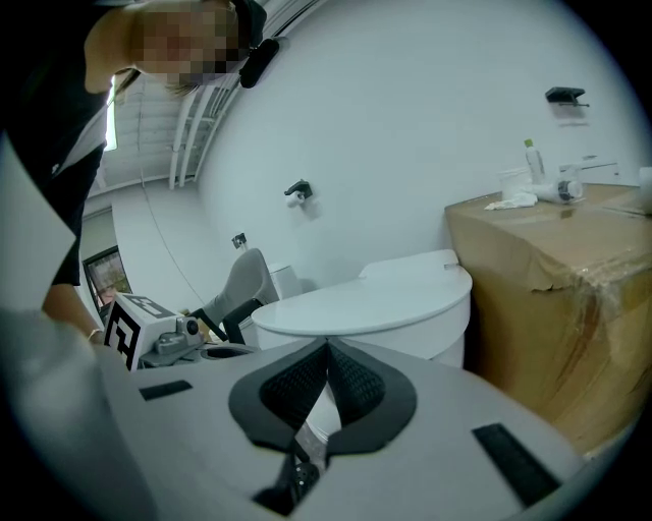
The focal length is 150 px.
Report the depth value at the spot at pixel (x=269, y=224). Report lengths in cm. 135.8
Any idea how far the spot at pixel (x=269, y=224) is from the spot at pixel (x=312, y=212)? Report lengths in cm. 52.2
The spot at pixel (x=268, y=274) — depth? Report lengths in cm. 55.4
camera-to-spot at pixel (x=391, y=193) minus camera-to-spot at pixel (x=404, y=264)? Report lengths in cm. 14.9
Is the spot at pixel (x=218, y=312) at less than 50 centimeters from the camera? No
